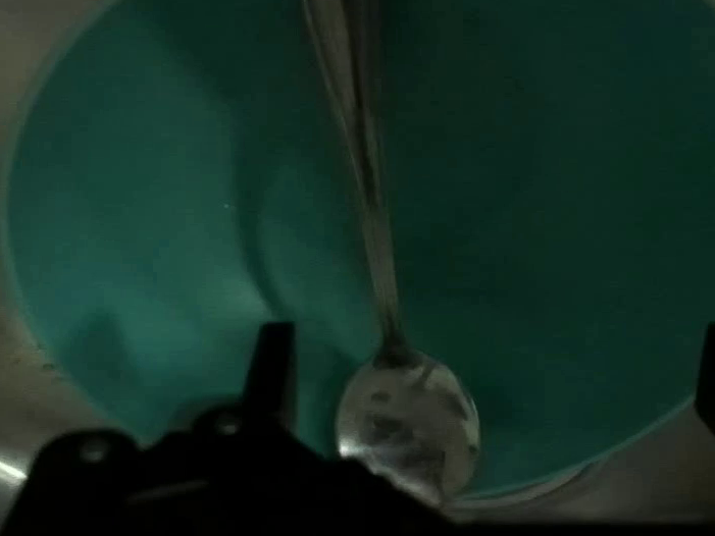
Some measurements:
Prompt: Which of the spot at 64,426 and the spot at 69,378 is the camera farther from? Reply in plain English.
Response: The farther one is the spot at 64,426.

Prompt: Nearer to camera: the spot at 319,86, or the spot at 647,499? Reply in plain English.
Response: Pretty sure it's the spot at 319,86.

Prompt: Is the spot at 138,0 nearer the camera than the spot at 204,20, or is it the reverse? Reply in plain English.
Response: The spot at 138,0, by the look of it.

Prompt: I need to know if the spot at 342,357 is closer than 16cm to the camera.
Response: No

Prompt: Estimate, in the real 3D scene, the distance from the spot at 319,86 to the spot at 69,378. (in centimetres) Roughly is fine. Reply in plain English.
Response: 10cm or so.

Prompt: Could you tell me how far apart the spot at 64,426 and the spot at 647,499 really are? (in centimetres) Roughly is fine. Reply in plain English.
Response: Looks like 26cm.

